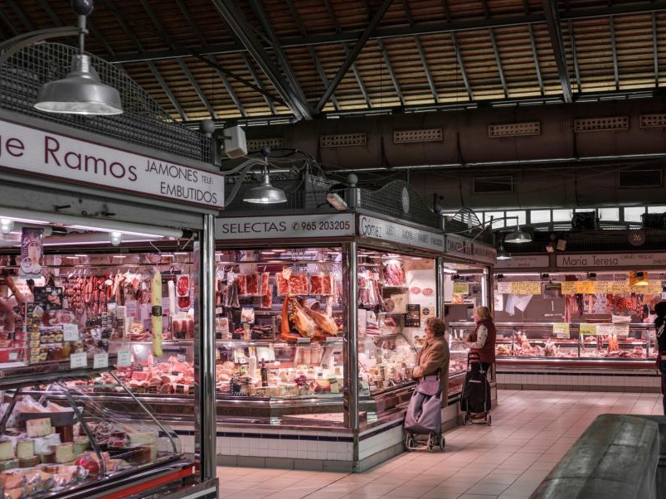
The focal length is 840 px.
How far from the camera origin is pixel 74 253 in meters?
7.57

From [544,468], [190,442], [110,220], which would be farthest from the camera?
[544,468]

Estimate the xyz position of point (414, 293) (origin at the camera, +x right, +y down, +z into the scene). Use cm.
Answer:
(110, 60, 1140)

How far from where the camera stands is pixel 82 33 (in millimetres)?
3277

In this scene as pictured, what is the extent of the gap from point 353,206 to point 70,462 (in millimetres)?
4626

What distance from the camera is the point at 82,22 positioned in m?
3.29

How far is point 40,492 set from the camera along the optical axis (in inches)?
168

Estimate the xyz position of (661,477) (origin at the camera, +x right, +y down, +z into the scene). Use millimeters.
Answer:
(1583, 1098, 4099)

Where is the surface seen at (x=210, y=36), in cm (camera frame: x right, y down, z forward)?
(-176, -306, 1199)

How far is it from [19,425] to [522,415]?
31.3 feet

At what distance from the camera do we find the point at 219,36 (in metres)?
12.0

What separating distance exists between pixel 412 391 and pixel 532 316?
8588 millimetres

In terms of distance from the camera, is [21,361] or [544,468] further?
[544,468]

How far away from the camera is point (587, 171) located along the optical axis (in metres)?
13.5

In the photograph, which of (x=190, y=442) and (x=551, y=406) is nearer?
(x=190, y=442)

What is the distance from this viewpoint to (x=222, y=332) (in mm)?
9421

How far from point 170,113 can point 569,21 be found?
6589 millimetres

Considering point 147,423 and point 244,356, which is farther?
point 244,356

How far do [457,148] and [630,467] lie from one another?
8.45 m

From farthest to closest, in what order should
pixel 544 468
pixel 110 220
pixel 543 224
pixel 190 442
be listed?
1. pixel 543 224
2. pixel 544 468
3. pixel 190 442
4. pixel 110 220

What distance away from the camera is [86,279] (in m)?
7.88

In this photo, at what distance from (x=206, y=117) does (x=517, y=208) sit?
5.44m

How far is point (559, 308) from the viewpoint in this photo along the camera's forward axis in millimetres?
18118
